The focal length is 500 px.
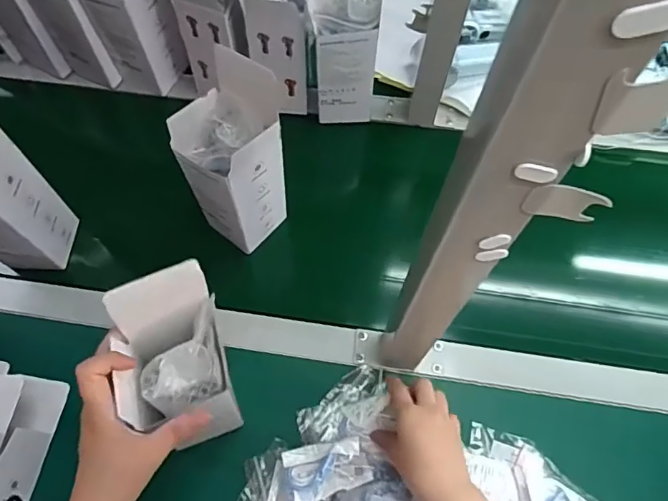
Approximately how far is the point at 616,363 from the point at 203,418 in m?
0.465

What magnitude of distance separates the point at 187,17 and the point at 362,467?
21.41 inches

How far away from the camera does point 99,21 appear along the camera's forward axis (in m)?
0.633

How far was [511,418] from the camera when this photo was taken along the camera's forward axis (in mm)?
724

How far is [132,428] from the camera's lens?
354 millimetres

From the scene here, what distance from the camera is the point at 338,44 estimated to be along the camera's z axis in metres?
0.577

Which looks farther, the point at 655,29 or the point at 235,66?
the point at 235,66

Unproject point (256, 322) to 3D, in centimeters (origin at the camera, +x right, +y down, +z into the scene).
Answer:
(-9.1, 8.2, 58.2)

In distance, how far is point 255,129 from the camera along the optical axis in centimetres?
47.7

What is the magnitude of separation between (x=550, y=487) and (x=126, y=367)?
0.409 m

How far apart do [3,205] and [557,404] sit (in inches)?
27.64

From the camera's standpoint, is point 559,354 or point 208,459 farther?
point 559,354

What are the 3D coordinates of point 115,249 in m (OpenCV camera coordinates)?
(-0.320, -0.001, 0.722)

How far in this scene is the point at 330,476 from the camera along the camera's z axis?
1.619 ft

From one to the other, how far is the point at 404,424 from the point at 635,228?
0.705 m

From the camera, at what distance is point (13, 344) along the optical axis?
0.590 m

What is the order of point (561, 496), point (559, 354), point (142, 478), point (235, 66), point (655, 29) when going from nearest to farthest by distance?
point (655, 29) < point (142, 478) < point (235, 66) < point (561, 496) < point (559, 354)

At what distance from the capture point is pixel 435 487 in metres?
0.422

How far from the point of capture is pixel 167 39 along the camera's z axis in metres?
0.664

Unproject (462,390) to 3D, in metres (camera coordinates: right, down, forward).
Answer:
(0.189, 0.207, 0.766)

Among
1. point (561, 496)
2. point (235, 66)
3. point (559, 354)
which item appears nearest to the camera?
point (235, 66)

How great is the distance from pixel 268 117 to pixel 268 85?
0.100 ft

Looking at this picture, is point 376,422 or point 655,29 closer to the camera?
point 655,29
